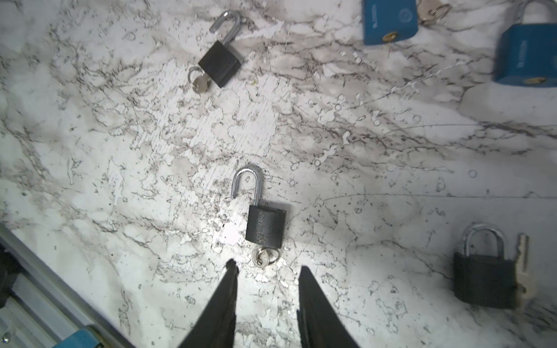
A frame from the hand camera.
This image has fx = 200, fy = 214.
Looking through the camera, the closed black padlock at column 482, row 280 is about 128 mm away.
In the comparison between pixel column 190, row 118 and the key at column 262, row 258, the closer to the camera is the key at column 262, row 258.
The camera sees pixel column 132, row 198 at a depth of 198 mm.
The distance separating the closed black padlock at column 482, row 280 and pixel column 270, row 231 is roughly 145 mm.
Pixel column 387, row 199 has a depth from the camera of 153 mm.
